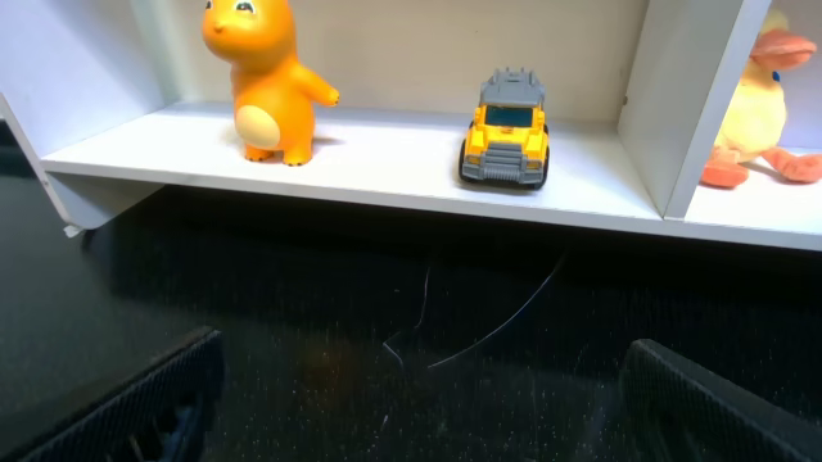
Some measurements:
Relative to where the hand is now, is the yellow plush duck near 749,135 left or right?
right
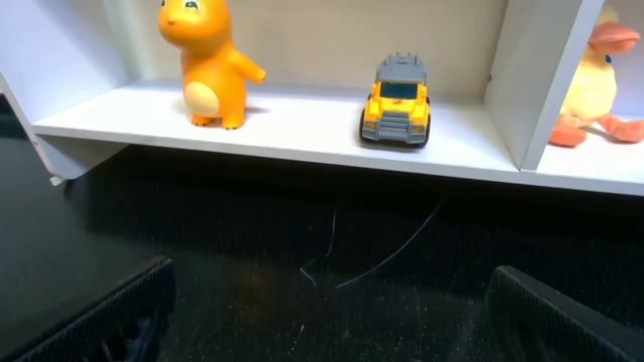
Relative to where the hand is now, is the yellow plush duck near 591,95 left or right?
right
